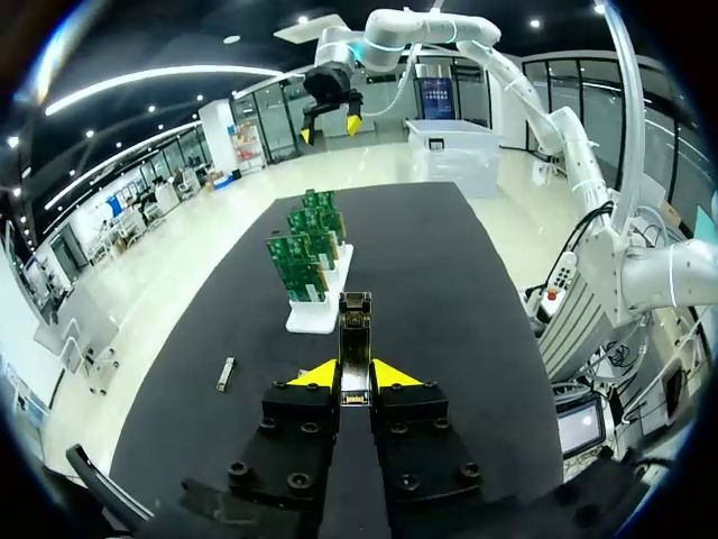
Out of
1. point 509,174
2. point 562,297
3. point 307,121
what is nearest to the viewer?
point 307,121

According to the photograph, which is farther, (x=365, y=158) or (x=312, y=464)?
(x=365, y=158)

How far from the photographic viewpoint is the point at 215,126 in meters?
4.268

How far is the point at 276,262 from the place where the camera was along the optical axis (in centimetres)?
31.4

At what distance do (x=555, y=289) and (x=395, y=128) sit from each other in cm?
525.6

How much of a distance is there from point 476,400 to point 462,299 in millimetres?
173

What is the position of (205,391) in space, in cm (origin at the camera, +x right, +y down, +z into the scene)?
(-24.6, 18.7, 28.0)

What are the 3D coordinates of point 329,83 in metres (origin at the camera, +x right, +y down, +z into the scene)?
(-0.063, -0.370, 0.348)

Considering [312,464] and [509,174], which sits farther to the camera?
[509,174]

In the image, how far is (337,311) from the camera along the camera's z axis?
0.378 m

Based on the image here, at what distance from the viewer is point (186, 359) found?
329 millimetres

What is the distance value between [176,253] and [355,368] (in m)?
3.715

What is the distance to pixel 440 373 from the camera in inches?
10.68

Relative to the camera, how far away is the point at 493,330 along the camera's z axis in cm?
30.2

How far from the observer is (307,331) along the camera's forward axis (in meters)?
0.356

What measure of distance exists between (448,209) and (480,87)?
5.548 m

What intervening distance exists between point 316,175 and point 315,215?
3.957 m

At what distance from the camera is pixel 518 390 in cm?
22.3

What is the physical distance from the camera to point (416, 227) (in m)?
0.555

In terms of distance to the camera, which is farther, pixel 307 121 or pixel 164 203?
pixel 164 203

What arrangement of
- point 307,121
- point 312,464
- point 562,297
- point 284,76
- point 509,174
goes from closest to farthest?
point 312,464, point 307,121, point 562,297, point 509,174, point 284,76

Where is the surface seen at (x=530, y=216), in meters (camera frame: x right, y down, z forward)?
(1.783, -0.604, 1.985)

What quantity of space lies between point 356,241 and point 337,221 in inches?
4.83
